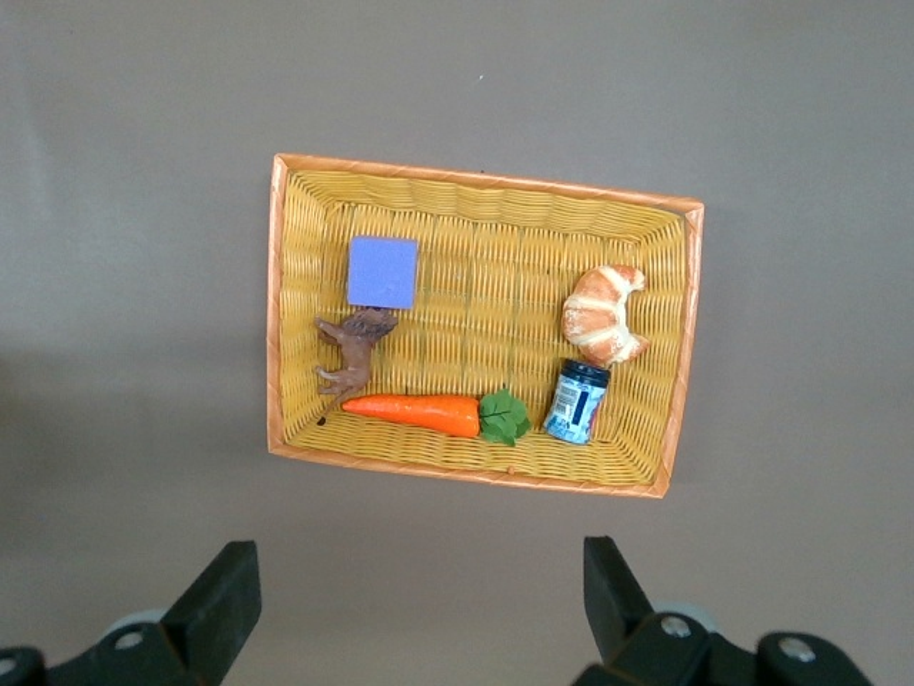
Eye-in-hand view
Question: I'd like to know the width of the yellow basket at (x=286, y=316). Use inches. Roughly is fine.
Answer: Just about 11 inches.

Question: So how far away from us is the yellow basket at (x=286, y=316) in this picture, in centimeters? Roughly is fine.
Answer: It's 52 centimeters away.

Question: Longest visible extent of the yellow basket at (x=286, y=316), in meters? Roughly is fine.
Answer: I'd say 0.39 meters.

